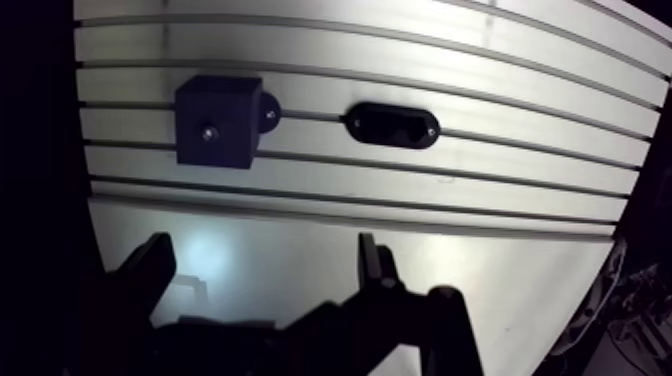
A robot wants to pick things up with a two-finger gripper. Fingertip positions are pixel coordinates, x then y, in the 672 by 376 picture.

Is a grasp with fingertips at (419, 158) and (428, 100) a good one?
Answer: Yes

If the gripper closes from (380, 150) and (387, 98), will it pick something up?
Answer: Yes

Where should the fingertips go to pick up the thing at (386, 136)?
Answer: [[390, 150], [398, 100]]

